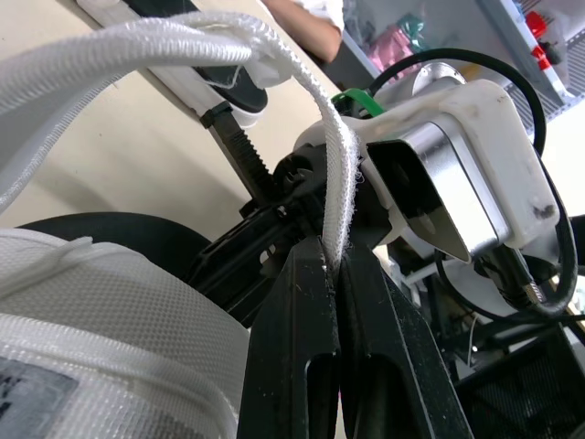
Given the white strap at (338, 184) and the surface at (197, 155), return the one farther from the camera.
surface at (197, 155)
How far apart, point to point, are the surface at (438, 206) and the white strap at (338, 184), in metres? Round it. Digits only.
0.03
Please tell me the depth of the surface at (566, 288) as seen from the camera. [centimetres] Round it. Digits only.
13
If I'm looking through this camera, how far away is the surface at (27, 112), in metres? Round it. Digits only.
0.08
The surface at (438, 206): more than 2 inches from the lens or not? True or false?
True.
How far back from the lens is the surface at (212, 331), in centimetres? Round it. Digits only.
10
